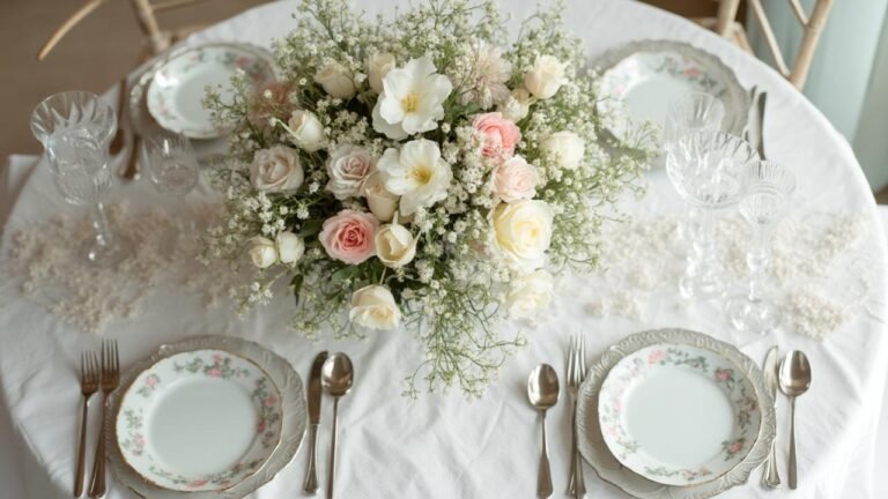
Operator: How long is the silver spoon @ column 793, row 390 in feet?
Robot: 0.6 ft
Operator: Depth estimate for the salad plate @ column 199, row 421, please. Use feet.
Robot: 6.1 ft
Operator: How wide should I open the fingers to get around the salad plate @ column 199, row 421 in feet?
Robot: 0.7 ft
